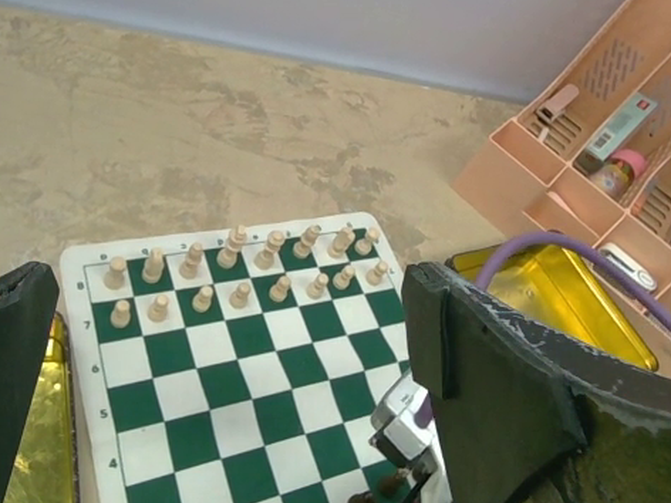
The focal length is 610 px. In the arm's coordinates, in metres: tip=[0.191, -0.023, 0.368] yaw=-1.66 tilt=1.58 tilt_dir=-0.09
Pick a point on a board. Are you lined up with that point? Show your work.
Board: pixel (226, 394)
Spot straight below the gripper: below the picture
Offset right in the picture ≈ 0.084 m
Offset up in the picture ≈ 0.124 m
Picture right, in the arm's axes = (cos(yaw), sin(yaw)) = (cos(-1.66), sin(-1.66)) = (-0.089, -0.996)
Picture up, in the arm's axes = (-sin(yaw), cos(yaw)) = (0.996, -0.089)
Move = offset right × picture right + offset up × picture up = 0.084 × (-0.089, -0.996) + 0.124 × (0.996, -0.089) = (0.116, -0.095) m
New position = tip + move = (0.191, -0.023) + (0.116, -0.095) = (0.307, -0.118) m
Length of the move = √(0.116² + (-0.095)²) = 0.150 m
Lined up (within 0.02 m)? 0.150 ≥ 0.02, so no
